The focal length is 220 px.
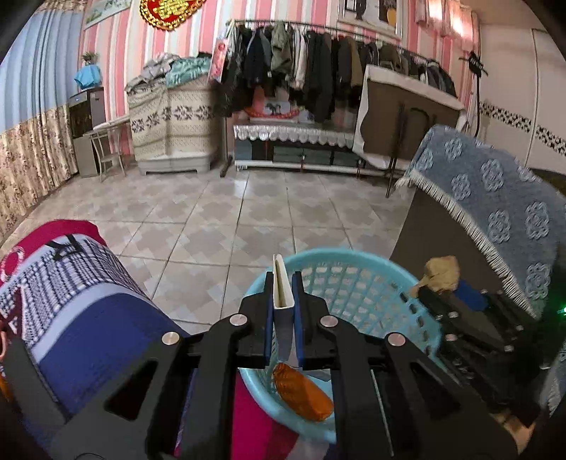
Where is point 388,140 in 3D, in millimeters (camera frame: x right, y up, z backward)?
(826, 663, -1479)

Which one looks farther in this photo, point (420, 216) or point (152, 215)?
point (152, 215)

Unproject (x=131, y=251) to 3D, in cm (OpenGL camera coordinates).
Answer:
(-78.4, -13.6, -92.6)

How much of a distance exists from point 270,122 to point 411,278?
1.838 meters

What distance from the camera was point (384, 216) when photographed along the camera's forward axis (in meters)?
1.397

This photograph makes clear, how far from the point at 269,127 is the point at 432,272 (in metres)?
1.730

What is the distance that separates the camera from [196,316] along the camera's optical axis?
0.707 meters

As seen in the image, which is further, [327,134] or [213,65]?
[327,134]

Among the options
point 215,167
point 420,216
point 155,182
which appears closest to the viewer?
point 420,216

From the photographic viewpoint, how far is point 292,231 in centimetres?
117.9

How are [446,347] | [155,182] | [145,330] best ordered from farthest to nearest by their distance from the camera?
1. [155,182]
2. [145,330]
3. [446,347]

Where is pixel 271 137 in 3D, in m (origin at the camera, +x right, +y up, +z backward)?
(-0.100, 0.722, -1.699)

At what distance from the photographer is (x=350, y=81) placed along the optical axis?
4.344 feet

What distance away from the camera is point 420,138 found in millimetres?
1481

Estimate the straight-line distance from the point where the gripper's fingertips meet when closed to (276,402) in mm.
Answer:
110

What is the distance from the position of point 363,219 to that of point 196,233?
3.306 feet

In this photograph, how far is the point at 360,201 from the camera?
1540 millimetres

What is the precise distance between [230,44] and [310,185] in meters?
1.290

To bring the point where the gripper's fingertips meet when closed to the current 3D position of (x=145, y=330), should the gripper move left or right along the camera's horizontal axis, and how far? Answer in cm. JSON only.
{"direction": "left", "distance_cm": 14.3}

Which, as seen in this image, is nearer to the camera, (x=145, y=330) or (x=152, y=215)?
(x=145, y=330)

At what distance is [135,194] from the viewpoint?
140.8 centimetres

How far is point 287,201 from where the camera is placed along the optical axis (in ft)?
4.753

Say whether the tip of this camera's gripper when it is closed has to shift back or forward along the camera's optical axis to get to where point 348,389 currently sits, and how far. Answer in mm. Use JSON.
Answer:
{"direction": "back", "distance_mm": 88}

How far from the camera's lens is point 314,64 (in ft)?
4.208

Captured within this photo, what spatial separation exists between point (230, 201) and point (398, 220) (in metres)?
1.149

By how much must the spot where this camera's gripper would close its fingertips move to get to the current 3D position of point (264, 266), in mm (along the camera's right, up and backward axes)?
(-84, -147, -817)

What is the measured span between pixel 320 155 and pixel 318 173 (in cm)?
17.6
